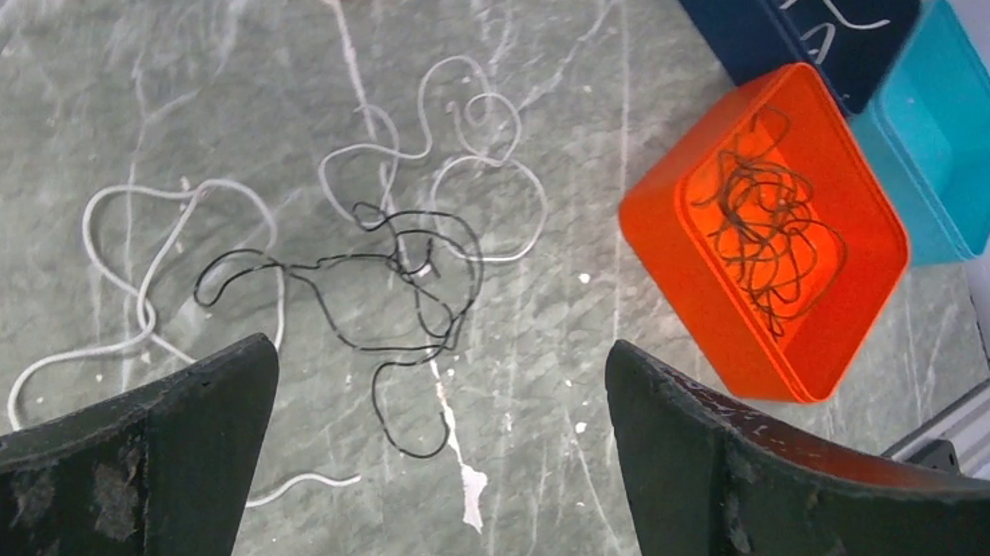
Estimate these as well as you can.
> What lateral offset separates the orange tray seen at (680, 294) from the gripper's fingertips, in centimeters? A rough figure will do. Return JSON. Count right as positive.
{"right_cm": 15}
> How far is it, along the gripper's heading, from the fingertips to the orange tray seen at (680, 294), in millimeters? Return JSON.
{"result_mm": 159}
